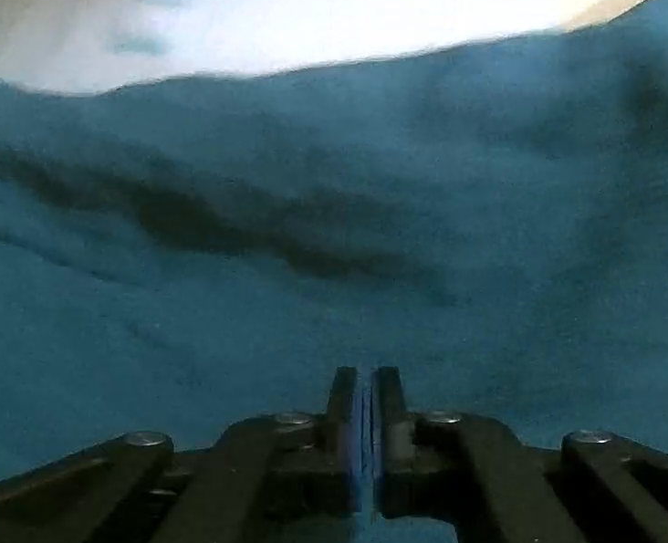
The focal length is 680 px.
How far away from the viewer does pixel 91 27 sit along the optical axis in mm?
228

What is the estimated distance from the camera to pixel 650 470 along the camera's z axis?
0.271 ft

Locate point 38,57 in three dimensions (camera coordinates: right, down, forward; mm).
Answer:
(-109, -76, 223)

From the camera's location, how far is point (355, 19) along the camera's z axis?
9.03 inches

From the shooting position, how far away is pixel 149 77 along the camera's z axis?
219mm

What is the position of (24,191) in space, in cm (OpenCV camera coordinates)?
(-7.3, -1.8, 14.8)

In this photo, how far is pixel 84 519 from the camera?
71 mm

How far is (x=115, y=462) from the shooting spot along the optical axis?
0.275ft

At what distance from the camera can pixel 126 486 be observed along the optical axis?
7.8cm

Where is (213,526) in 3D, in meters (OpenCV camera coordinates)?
(-0.013, 0.028, 0.071)

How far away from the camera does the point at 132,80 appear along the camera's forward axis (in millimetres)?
219

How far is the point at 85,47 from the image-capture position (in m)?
0.225
